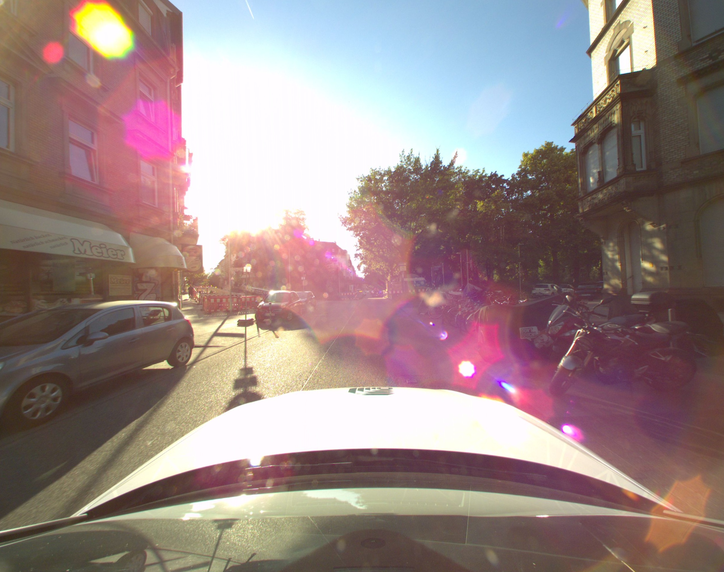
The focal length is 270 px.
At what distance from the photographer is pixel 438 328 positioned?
31.4 feet

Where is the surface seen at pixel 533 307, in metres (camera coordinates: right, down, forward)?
(3.24, 0.44, 5.27)

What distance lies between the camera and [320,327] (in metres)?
10.9

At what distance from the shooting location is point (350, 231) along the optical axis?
2366 cm

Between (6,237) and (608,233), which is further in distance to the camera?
(608,233)

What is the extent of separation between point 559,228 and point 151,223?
127 ft

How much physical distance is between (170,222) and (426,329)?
41.4 feet

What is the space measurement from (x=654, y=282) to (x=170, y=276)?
20.4 m

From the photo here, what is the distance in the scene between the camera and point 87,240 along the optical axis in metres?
7.78

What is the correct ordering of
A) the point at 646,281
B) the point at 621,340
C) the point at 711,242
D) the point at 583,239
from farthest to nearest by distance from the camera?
1. the point at 583,239
2. the point at 646,281
3. the point at 711,242
4. the point at 621,340

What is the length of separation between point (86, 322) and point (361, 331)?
22.2 ft

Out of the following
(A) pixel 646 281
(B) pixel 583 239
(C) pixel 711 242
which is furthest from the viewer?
(B) pixel 583 239

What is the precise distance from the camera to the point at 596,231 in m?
13.0

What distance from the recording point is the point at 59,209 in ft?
27.0

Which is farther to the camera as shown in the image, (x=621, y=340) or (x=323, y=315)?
(x=323, y=315)

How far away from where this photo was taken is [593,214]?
12523mm

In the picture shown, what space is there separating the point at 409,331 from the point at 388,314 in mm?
5541

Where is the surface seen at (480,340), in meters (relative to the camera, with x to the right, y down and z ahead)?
(2.24, 1.09, 5.36)

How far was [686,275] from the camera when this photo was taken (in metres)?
9.48

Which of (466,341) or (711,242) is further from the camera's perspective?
(711,242)

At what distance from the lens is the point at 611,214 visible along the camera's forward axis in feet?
41.2

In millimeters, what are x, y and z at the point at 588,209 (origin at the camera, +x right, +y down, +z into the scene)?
(10332, -3461, 12659)

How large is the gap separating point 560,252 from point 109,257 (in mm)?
47820
